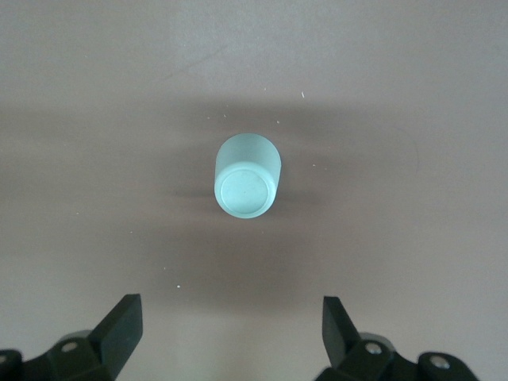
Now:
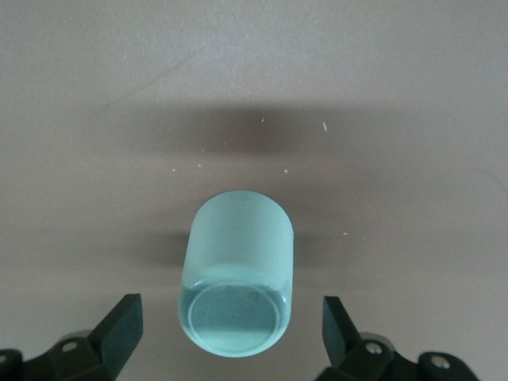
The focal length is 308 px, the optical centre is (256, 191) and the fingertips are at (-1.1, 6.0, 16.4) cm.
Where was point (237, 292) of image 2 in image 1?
[247, 176]
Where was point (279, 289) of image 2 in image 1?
[271, 178]
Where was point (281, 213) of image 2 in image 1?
[274, 148]
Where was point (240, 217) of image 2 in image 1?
[249, 145]
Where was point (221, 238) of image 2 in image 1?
[238, 153]
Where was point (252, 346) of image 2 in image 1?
[254, 210]
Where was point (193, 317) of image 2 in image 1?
[223, 191]
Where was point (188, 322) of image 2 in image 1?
[220, 193]
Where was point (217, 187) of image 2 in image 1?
[235, 130]
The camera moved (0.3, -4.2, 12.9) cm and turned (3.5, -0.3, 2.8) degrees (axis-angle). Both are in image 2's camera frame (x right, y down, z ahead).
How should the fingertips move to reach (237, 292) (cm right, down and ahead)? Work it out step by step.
Same point in image 1: (247, 176)
Lens distortion: small
Corrected for the turn = (247, 176) rotated by (-3.5, 0.3, -2.8) degrees = (248, 195)
Parallax in y = 195 - 292 = -97 px
Pixels from centre = 195 - 191 = 4 px
Depth = (focal length * move down - pixels from centre * move ahead) / parallax = (308 * (-4.2) - 4 * 12.9) / (-97) = (-1293.6 - 51.6) / (-97) = -1345.2 / (-97) = 13.9 cm
Right of the camera = (x - centre x) * depth / focal length = (237 - 256) * 13.9 / 308 = -0.9 cm
Down from the camera = (y - centre y) * depth / focal length = (292 - 191) * 13.9 / 308 = 4.6 cm
Offset = (right, down, depth) - fingertips = (-0.9, 4.6, 13.9) - (-1.1, 6.0, 16.4) = (0.2, -1.4, -2.5) cm
Would closing now pinch that exact spot? maybe
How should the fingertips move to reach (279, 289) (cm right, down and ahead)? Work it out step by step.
Same point in image 1: (271, 178)
Lens distortion: small
Corrected for the turn = (271, 178) rotated by (-3.5, 0.3, -2.8) degrees = (272, 196)
Parallax in y = 196 - 289 = -93 px
Pixels from centre = 196 - 191 = 5 px
Depth = (focal length * move down - pixels from centre * move ahead) / parallax = (308 * (-4.2) - 5 * 12.9) / (-93) = (-1293.6 - 64.5) / (-93) = -1358.1 / (-93) = 14.6 cm
Right of the camera = (x - centre x) * depth / focal length = (279 - 256) * 14.6 / 308 = 1.1 cm
Down from the camera = (y - centre y) * depth / focal length = (289 - 191) * 14.6 / 308 = 4.6 cm
Offset = (right, down, depth) - fingertips = (1.1, 4.6, 14.6) - (-1.1, 6.0, 16.4) = (2.2, -1.4, -1.8) cm
Would closing now pinch that exact spot? maybe
